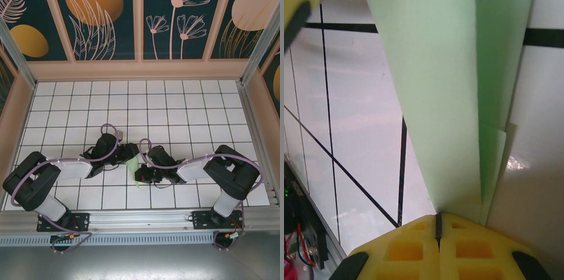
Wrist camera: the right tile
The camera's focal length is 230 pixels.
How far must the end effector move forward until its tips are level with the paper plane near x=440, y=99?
9 millimetres.
